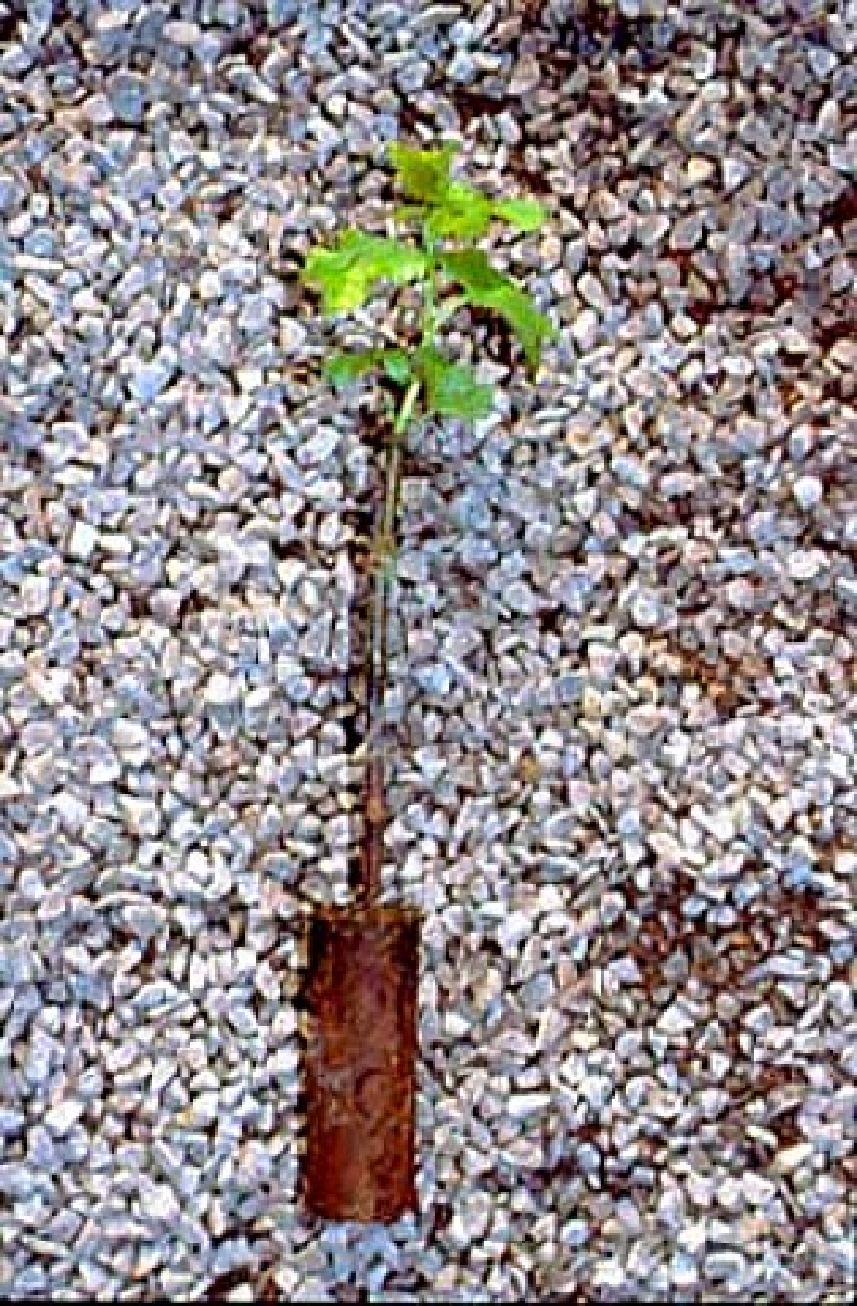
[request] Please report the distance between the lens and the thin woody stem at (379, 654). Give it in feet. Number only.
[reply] 4.9
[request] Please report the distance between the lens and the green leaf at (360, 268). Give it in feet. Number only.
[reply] 4.8
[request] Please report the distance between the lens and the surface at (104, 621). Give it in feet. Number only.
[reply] 4.9
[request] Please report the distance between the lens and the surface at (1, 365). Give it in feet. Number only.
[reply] 4.9
